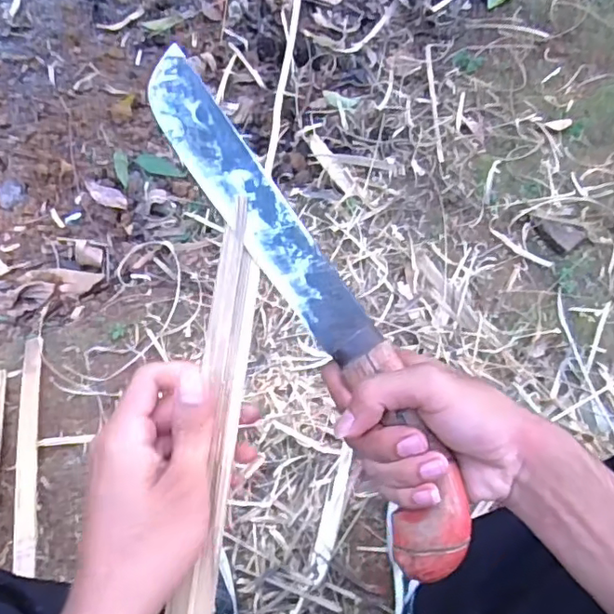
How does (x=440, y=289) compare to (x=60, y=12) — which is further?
(x=60, y=12)

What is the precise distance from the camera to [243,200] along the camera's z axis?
0.351 meters

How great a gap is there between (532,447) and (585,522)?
0.047m

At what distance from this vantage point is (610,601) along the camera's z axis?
0.309m

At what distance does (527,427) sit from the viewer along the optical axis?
31.2cm

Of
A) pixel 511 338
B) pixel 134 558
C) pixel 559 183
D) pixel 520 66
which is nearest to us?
pixel 134 558

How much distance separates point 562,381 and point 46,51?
3.633 ft

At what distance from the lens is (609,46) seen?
1135 millimetres

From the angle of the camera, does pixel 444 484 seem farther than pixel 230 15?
No

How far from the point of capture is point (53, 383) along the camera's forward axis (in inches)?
32.67

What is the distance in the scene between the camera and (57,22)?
113.4 cm

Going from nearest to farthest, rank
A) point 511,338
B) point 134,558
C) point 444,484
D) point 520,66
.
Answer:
point 134,558 < point 444,484 < point 511,338 < point 520,66

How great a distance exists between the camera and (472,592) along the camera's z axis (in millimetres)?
529

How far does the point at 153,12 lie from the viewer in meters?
1.194

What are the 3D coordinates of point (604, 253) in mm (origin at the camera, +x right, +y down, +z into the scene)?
(487, -88, 929)

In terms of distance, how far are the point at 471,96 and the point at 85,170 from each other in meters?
0.734

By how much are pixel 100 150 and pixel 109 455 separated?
2.932 feet

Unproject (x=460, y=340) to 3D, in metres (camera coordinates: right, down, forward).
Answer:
(0.231, 0.050, 0.852)

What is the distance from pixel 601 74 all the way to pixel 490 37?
0.238 m

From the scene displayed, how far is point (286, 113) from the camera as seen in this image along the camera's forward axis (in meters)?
1.087

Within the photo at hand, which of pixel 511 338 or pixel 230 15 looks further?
pixel 230 15

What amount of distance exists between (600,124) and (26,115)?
1.068 metres

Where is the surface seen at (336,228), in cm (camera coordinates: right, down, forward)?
(5.0, -13.3, 96.3)
